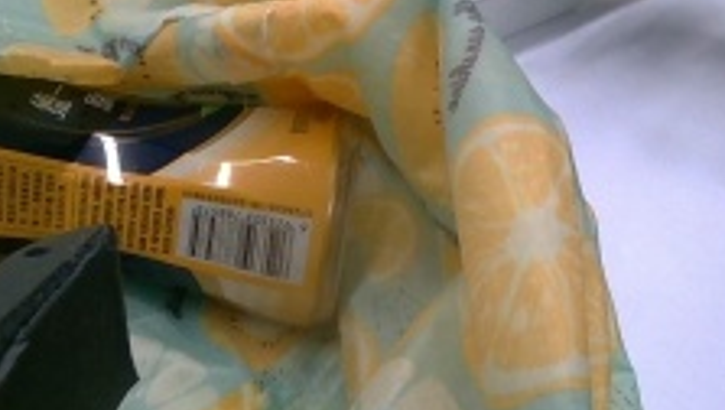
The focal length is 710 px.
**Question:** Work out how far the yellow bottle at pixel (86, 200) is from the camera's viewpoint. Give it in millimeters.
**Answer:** 181 millimeters

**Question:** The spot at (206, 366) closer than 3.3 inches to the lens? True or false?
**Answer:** false

